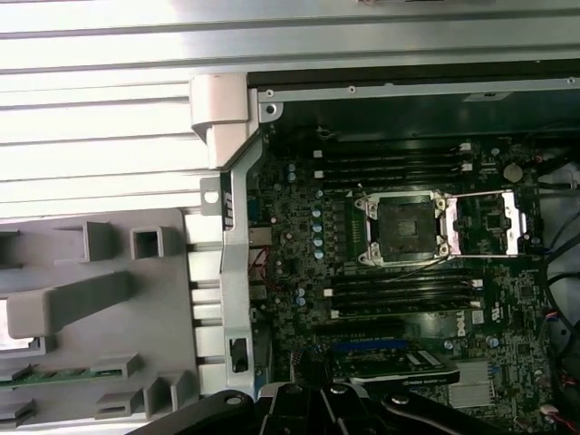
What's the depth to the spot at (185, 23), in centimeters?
38.6 cm.
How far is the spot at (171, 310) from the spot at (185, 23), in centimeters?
30.9 cm.
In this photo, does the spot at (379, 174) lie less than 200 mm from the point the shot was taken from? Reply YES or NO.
NO.
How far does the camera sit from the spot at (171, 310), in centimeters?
37.4 cm.
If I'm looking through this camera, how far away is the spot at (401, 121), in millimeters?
299 mm.
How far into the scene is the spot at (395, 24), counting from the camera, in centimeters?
38.9 cm.
